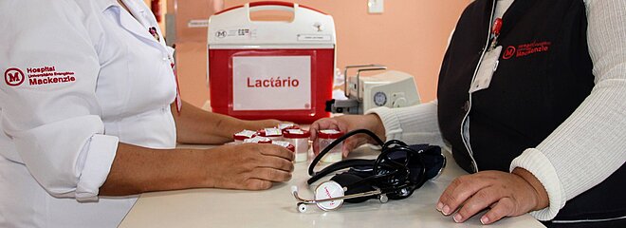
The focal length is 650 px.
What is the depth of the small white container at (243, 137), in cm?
152.1
